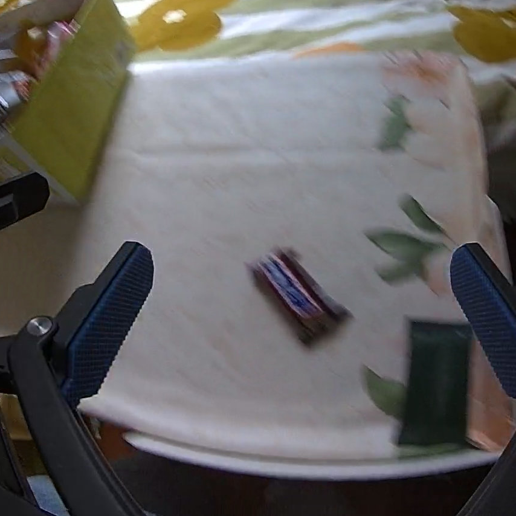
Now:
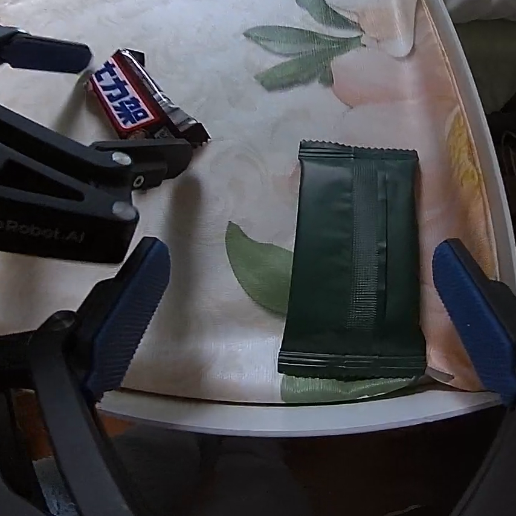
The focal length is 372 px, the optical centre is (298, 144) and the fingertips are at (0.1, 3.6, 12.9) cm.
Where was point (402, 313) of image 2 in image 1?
[461, 413]
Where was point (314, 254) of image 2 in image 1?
[418, 386]
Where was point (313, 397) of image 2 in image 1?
[412, 456]
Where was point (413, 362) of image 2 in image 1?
[464, 436]
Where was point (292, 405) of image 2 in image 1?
[402, 461]
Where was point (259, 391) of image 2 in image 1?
[383, 455]
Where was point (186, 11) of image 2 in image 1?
[319, 207]
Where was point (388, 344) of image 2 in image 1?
[452, 428]
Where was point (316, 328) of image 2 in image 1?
[417, 423]
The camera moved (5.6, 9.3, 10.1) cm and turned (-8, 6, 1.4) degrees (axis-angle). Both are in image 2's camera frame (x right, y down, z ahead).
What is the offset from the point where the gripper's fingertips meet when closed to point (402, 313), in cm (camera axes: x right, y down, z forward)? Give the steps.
Match in image 1: (461, 413)
Lens distortion: too large to triangulate
Estimated depth ≈ 12.4 cm
Right of the camera ≈ 3.8 cm
Down from the camera ≈ 6.3 cm
From the fingertips = (right, down, depth) − fingertips = (3.8, 6.3, 12.4) − (0.1, 3.6, 12.9) = (3.7, 2.7, -0.5) cm
Between the fingers? no
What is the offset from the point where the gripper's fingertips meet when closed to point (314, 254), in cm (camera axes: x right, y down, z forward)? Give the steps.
Match in image 1: (418, 386)
Lens distortion: too large to triangulate
Estimated depth ≈ 13.9 cm
Right of the camera = (x − centre x) × depth / focal length = (314 − 298) × 13.9 / 372 = 0.6 cm
Down from the camera = (y − centre y) × depth / focal length = (254 − 144) × 13.9 / 372 = 4.1 cm
From the fingertips = (right, down, depth) − fingertips = (0.6, 4.1, 13.9) − (0.1, 3.6, 12.9) = (0.5, 0.5, 1.0) cm
Between the fingers? maybe
